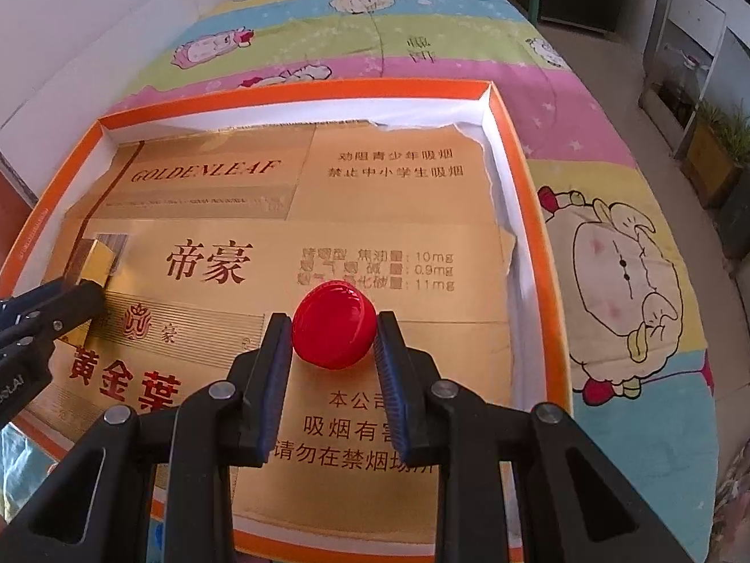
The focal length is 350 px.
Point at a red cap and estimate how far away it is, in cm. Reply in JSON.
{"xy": [333, 329], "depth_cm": 10.6}
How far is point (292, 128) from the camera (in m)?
0.224
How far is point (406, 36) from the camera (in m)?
0.304
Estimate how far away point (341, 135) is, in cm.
21.3
